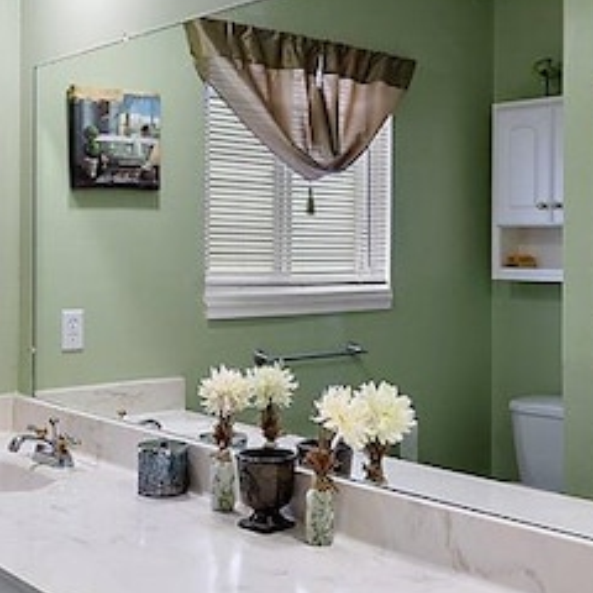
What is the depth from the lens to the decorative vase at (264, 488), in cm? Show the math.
Edge pixels: (265, 443), (265, 534)
True size across the view ≈ 16.9 cm
Size in the image = 534 − 443 = 91 px
Focal length ≈ 1070 px
Depth = focal length × true size ÷ size in the image = 1070 × 16.9 ÷ 91 = 198.7 cm
